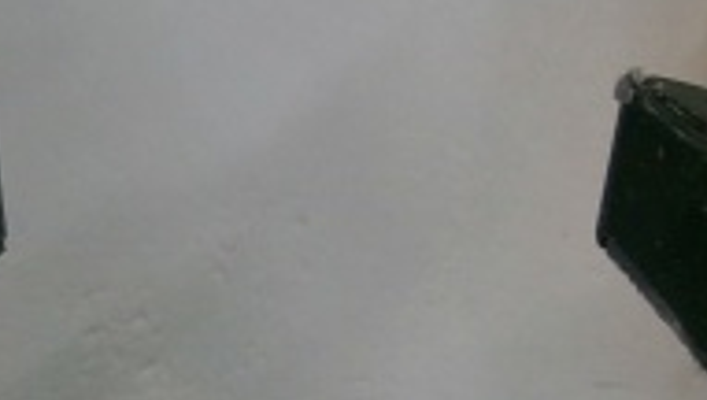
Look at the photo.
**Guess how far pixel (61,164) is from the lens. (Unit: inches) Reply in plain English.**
Pixel (61,164) is at a depth of 6.1 inches.

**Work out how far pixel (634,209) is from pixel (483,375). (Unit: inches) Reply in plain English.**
The segment joining pixel (634,209) and pixel (483,375) has a length of 2.6 inches.

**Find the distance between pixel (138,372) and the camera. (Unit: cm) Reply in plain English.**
Looking through the camera, pixel (138,372) is about 14.3 centimeters away.

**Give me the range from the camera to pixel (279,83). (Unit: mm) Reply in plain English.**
The z-distance from the camera to pixel (279,83) is 172 millimeters.

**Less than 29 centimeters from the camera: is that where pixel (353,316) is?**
Yes

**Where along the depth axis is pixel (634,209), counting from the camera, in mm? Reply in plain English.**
The estimated depth of pixel (634,209) from the camera is 101 millimeters.

